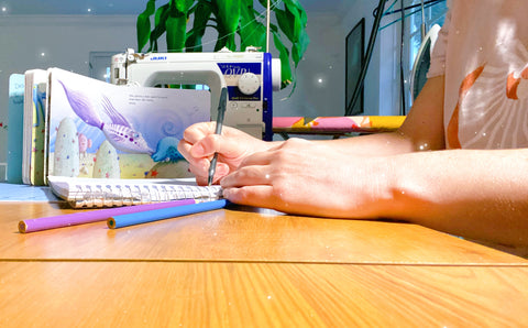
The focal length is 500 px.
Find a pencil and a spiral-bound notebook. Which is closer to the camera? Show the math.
Pencil: at (91, 215), depth ≈ 37.6 cm
Spiral-bound notebook: at (128, 192), depth ≈ 45.1 cm
Depths: 37.6 < 45.1
Closer: pencil
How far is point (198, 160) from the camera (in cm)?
63.6
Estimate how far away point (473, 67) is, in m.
0.620
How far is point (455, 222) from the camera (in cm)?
39.2
